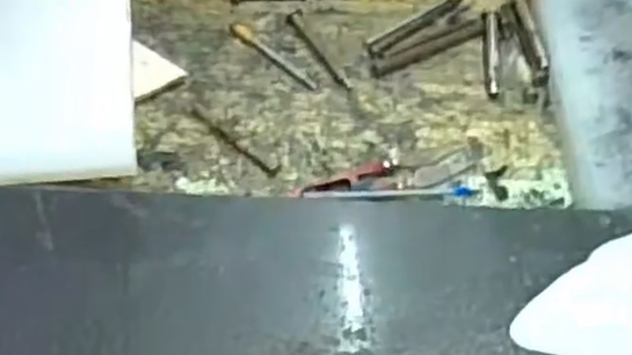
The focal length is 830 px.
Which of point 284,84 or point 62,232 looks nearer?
point 62,232

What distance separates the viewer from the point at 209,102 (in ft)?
1.71

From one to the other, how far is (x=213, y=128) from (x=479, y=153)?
0.16 m

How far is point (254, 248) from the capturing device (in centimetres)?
42.0

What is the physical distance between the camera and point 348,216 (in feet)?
1.45

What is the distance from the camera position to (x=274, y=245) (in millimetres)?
423

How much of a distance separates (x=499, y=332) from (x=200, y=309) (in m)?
0.14

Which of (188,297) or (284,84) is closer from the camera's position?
(188,297)

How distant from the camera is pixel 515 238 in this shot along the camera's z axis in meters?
0.43

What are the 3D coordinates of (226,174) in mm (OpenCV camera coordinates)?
(-53, -2, 485)

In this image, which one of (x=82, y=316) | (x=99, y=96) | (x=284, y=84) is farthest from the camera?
(x=284, y=84)

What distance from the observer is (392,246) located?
43.0 centimetres

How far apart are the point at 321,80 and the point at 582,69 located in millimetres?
159

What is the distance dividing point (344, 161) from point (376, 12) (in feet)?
0.48

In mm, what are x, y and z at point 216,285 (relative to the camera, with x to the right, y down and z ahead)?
(-49, 53, 402)

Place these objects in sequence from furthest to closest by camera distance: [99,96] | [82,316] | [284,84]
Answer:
[284,84]
[99,96]
[82,316]

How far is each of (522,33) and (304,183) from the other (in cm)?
20.3

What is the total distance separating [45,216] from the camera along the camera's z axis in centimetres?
42.0

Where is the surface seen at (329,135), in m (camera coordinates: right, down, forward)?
(0.008, -0.026, 0.512)

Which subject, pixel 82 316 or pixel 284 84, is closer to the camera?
pixel 82 316

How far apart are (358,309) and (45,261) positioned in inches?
6.12

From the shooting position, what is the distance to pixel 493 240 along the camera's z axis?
43.1cm

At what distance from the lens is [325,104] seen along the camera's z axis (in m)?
0.53
